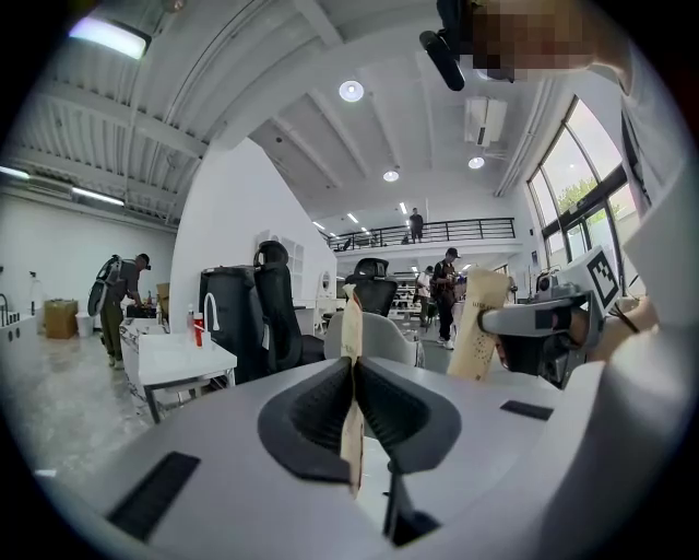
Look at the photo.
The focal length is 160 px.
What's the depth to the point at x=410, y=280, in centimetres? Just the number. 646.7
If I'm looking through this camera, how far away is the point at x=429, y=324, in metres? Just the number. 4.276
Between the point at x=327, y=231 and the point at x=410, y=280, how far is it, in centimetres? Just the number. 460.5
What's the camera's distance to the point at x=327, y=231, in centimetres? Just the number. 803.0
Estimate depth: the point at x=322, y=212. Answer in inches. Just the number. 291.9
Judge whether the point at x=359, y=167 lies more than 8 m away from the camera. no
